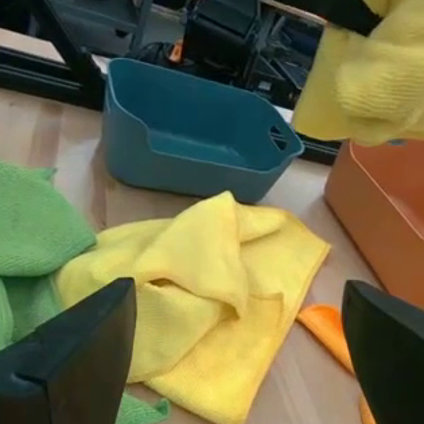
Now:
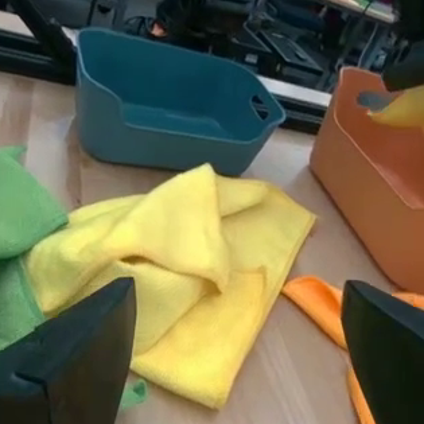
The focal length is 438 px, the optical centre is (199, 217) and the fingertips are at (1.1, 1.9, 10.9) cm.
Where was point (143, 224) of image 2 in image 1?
[169, 247]
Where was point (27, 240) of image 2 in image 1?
[57, 259]
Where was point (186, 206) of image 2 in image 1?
[208, 232]
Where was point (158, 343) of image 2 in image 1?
[178, 364]
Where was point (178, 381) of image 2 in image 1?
[198, 402]
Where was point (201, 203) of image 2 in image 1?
[222, 230]
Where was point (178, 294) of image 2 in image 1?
[199, 317]
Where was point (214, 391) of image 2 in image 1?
[232, 413]
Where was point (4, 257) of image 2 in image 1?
[36, 275]
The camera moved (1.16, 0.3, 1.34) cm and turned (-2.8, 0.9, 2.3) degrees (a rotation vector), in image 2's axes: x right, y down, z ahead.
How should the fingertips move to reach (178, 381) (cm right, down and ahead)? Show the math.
Same point in image 1: (198, 402)
Lens distortion: small
Without the rotation = (198, 402) rotated by (2.8, -0.9, -2.3) degrees = (198, 377)
Disparity in x = 198 - 178 = 20 px
Pixels from centre = 198 - 199 = -1 px
Depth = (focal length * move right - pixels from centre * move ahead) / disparity = (438 * 1.16 - (-1) * 1.34) / 20 = (508.08 - (-1.34)) / 20 = 509.42 / 20 = 25.5 cm
Right of the camera = (x - centre x) * depth / focal length = (178 - 199) * 25.5 / 438 = -1.2 cm
Down from the camera = (y - centre y) * depth / focal length = (381 - 217) * 25.5 / 438 = 9.5 cm
From the fingertips = (right, down, depth) - fingertips = (-1.2, 9.5, 25.5) - (1.1, 1.9, 10.9) = (-2.3, 7.6, 14.6) cm
Between the fingers? no
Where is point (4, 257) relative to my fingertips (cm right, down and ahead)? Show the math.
Same point in image 1: (36, 275)
Lens distortion: small
Without the rotation = (36, 275) rotated by (2.8, -0.9, -2.3) degrees = (31, 260)
Disparity in x = 31 - 4 = 27 px
Pixels from centre = 31 - 199 = -168 px
Depth = (focal length * move right - pixels from centre * move ahead) / disparity = (438 * 1.16 - (-168) * 1.34) / 27 = (508.08 - (-225.12)) / 27 = 733.2 / 27 = 27.2 cm
Right of the camera = (x - centre x) * depth / focal length = (4 - 199) * 27.2 / 438 = -12.1 cm
Down from the camera = (y - centre y) * depth / focal length = (257 - 217) * 27.2 / 438 = 2.5 cm
From the fingertips = (right, down, depth) - fingertips = (-12.1, 2.5, 27.2) - (1.1, 1.9, 10.9) = (-13.2, 0.6, 16.3) cm
Between the fingers? no
